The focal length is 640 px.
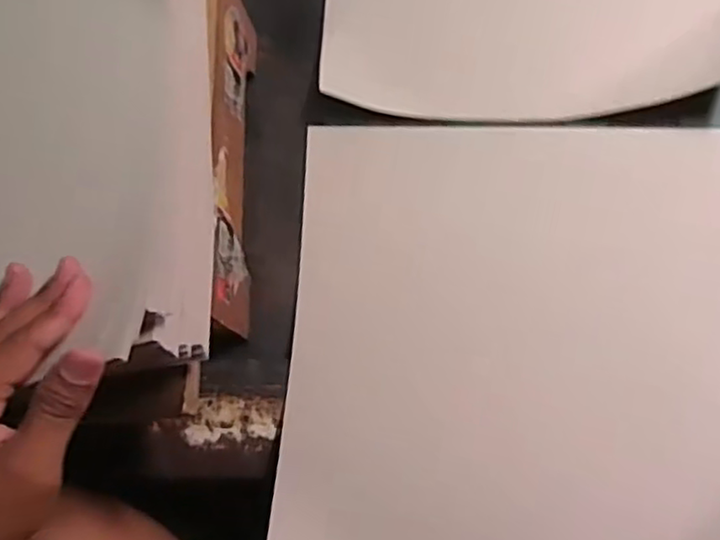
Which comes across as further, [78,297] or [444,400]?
[444,400]

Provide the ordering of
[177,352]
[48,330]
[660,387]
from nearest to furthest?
[48,330] → [177,352] → [660,387]

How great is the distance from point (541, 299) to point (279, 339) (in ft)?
0.845

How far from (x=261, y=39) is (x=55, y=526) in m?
0.496

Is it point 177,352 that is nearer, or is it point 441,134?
point 177,352

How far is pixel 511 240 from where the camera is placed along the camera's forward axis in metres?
0.648

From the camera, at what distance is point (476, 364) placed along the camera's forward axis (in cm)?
60.3

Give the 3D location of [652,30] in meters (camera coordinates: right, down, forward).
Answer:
(0.325, -0.264, 0.690)

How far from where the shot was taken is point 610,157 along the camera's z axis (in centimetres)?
63.5

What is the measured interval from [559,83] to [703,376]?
13.66 inches

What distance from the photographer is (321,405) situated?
570 mm

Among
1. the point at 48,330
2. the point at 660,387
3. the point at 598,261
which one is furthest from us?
the point at 598,261

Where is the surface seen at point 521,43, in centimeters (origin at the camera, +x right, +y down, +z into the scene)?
(18.6, -25.5, 72.4)

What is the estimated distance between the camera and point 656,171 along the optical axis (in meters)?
0.621

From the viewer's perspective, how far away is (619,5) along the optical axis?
2.348 ft

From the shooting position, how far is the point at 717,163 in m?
0.609

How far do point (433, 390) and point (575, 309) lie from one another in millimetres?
163

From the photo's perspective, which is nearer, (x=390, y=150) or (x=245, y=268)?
(x=245, y=268)

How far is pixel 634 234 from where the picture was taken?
2.016 ft

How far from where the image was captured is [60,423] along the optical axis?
1.041 feet

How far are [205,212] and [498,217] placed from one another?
30.4 centimetres

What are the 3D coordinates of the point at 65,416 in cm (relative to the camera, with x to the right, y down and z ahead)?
(-13.5, 7.0, 31.9)

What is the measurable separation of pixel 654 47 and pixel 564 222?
226 mm
